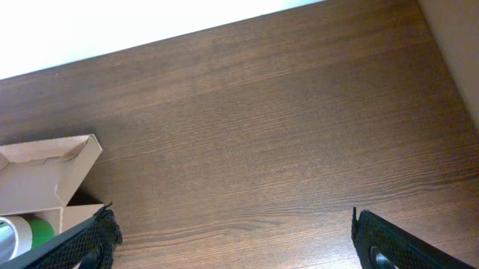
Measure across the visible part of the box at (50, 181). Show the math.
Actual size ~ 16.4 cm
Edges: (49, 140), (52, 226)
Apparent size = sqrt((52 - 49)**2 + (226 - 140)**2) = 86 px
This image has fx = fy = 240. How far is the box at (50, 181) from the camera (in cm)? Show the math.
Depth = focal length * actual size / apparent size = 240 * 16.4 / 86 = 45.8 cm
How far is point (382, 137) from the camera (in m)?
0.445
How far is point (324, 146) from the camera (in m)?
0.450
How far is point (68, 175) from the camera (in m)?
0.381
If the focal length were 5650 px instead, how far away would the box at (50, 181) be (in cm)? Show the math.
Depth = focal length * actual size / apparent size = 5650 * 16.4 / 86 = 1077.4 cm
